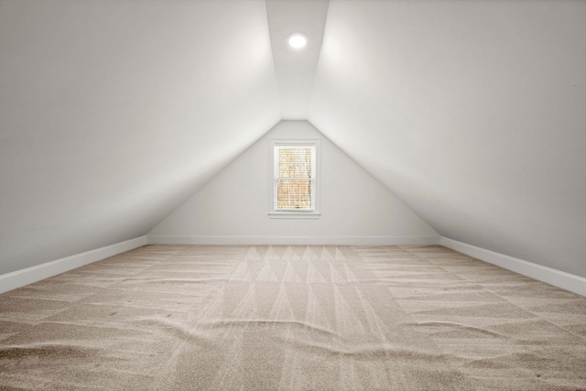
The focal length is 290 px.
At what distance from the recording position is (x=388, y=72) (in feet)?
7.76

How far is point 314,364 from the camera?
160cm

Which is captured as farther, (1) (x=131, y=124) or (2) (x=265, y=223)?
(2) (x=265, y=223)

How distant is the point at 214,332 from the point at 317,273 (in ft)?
6.00

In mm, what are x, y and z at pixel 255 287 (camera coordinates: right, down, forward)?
(-398, 958, 3047)

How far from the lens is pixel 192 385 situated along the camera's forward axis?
1.43 m

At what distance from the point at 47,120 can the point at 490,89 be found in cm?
261

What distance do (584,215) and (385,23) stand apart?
196 cm

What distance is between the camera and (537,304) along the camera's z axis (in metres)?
2.57

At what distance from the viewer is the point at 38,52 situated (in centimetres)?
132

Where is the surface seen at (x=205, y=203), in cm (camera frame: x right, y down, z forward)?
(-170, 16, 568)

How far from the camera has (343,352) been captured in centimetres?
173

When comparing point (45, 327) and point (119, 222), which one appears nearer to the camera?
point (45, 327)

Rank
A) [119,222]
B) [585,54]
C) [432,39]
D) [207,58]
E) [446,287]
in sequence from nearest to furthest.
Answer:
[585,54] < [432,39] < [207,58] < [446,287] < [119,222]

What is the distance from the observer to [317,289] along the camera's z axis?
2943mm

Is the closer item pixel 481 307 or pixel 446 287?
pixel 481 307

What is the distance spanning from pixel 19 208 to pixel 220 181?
11.8ft

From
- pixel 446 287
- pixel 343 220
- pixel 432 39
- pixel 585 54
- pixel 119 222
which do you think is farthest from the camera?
pixel 343 220

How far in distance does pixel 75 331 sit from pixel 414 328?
92.9 inches

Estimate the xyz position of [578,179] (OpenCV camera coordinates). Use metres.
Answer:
(1.81, -0.10, 1.85)

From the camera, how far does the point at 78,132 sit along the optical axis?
75.8 inches

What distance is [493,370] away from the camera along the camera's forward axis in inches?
61.9

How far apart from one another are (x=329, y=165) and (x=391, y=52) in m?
3.61
